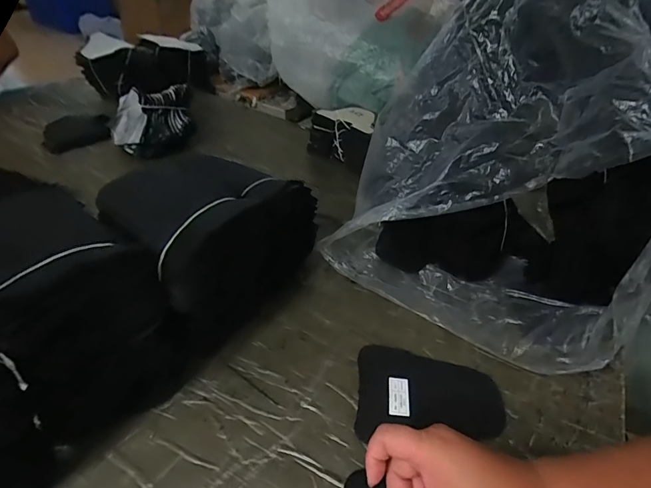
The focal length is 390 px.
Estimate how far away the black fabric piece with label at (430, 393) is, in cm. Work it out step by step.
Edge pixels: (357, 401), (503, 401)
True size ≈ 15.8 cm
Size in the image = 503 - 357 = 146 px
Distance from the camera = focal length × true size / size in the image = 390 × 15.8 / 146 = 42.2 cm
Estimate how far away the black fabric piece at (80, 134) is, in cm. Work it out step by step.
Edge pixels: (43, 139), (110, 120)
True size ≈ 13.4 cm
Size in the image = √((110 - 43)² + (139 - 120)²) = 70 px
Distance from the camera = focal length × true size / size in the image = 390 × 13.4 / 70 = 74.7 cm
